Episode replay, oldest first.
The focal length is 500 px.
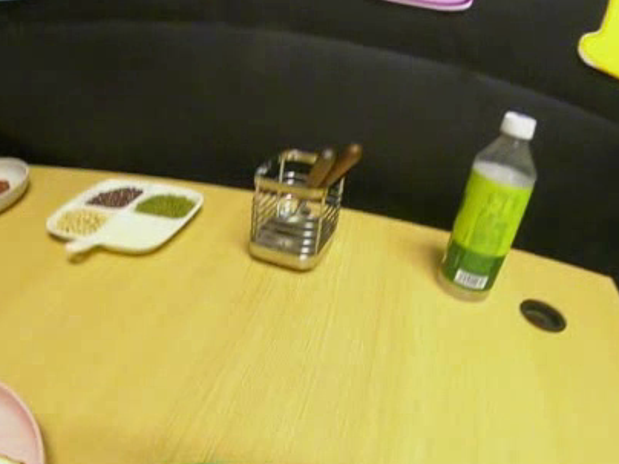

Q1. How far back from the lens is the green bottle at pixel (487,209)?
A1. 45.3 centimetres

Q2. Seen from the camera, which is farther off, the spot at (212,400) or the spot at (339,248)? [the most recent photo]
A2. The spot at (339,248)

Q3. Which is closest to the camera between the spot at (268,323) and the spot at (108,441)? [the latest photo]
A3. The spot at (108,441)

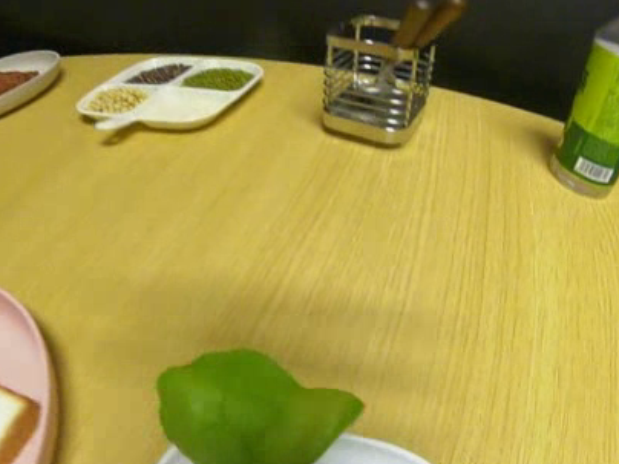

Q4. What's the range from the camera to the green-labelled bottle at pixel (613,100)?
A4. 32.5 centimetres

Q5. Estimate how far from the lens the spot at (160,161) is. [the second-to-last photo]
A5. 73.7 centimetres

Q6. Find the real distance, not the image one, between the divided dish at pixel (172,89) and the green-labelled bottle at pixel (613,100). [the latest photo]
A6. 39.2 centimetres

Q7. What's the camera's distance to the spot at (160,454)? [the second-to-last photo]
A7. 28.5 centimetres

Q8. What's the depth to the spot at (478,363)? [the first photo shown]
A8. 40.2 centimetres

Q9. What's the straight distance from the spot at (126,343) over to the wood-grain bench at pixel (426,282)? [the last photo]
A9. 17.7 centimetres

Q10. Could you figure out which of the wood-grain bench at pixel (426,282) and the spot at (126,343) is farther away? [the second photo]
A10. The wood-grain bench at pixel (426,282)

